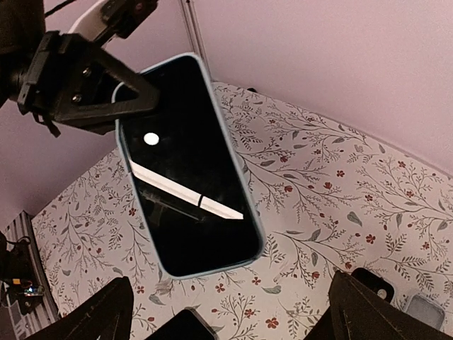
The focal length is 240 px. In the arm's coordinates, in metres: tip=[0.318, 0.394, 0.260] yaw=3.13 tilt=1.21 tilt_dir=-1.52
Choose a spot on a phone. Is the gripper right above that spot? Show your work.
Phone: at (197, 205)
Spot straight below the gripper: (259, 334)
Gap right in the image ~ -0.023 m
Gap up in the image ~ 0.062 m
Image right, in the arm's axes = (cos(yaw), sin(yaw)) = (cos(3.13), sin(3.13)) = (-1.000, 0.012)
Image up, in the arm's axes = (-sin(yaw), cos(yaw)) = (-0.012, -1.000)
Move = gap right * image right + gap up * image up = -0.023 * (-1.000, 0.012) + 0.062 * (-0.012, -1.000) = (0.022, -0.062) m
New position = tip + move = (0.318, 0.394) + (0.022, -0.062) = (0.340, 0.332) m
Length of the move = sqrt(0.022**2 + (-0.062)**2) = 0.066 m
Lined up (within 0.02 m)? 0.066 >= 0.02, so no
